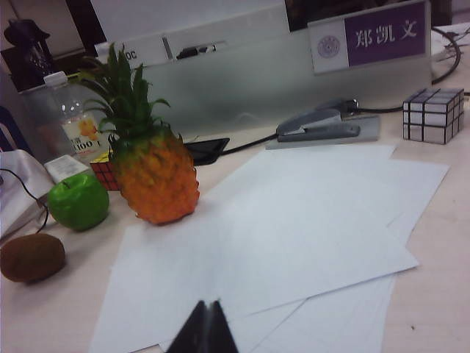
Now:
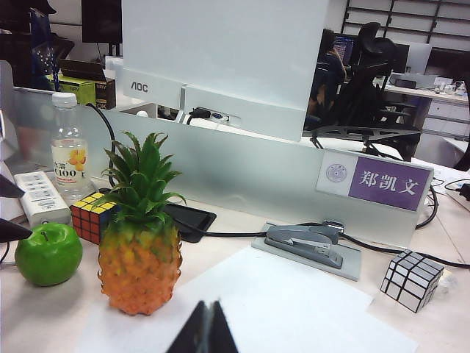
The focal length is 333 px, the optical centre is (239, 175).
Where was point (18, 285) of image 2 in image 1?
[64, 235]
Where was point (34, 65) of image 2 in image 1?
[31, 71]
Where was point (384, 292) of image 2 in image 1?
[408, 139]
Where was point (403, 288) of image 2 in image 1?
[424, 125]
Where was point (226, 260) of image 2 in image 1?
[243, 166]
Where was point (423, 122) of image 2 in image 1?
[447, 5]
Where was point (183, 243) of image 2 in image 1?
[200, 166]
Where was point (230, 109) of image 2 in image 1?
[213, 37]
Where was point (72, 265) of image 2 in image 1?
[100, 204]
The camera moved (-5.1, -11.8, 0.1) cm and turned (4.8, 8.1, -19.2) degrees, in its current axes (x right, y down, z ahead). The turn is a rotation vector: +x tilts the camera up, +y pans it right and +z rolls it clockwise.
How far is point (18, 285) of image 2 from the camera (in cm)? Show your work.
Same point in image 1: (64, 235)
Lens distortion: small
Without the rotation = (64, 235) rotated by (-4.8, -8.1, 19.2) degrees = (-20, 195)
Disparity in y = 195 - 285 = -90 px
Pixels from centre = 195 - 175 = 20 px
Depth = (focal length * move down - pixels from centre * move ahead) / disparity = (333 * (-11.8) - 20 * 0.1) / (-90) = (-3929.4 - 2) / (-90) = -3931.4 / (-90) = 43.7 cm
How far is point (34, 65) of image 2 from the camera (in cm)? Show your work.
Same point in image 1: (31, 71)
Lens distortion: small
Without the rotation = (31, 71) rotated by (-4.8, -8.1, 19.2) degrees = (14, 18)
Disparity in y = 18 - 65 = -47 px
Pixels from centre = 18 - 175 = -157 px
Depth = (focal length * move down - pixels from centre * move ahead) / disparity = (333 * (-11.8) - (-157) * 0.1) / (-47) = (-3929.4 - (-15.7)) / (-47) = -3913.7 / (-47) = 83.3 cm
